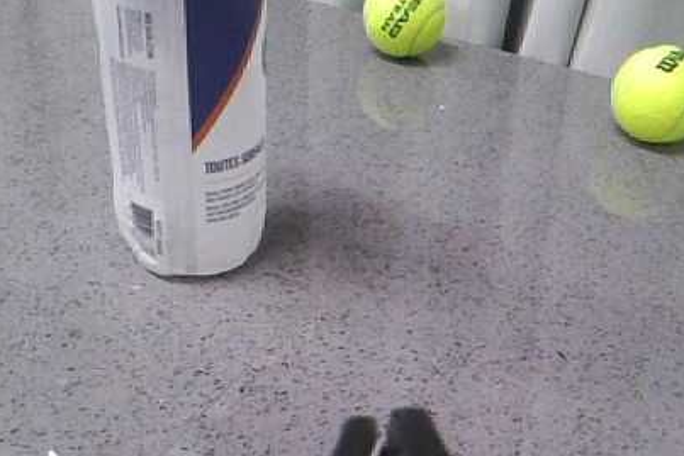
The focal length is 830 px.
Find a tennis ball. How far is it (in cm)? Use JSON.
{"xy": [664, 97], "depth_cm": 56.4}
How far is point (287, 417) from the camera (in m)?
0.351
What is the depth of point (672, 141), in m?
0.606
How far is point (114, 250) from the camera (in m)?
0.431
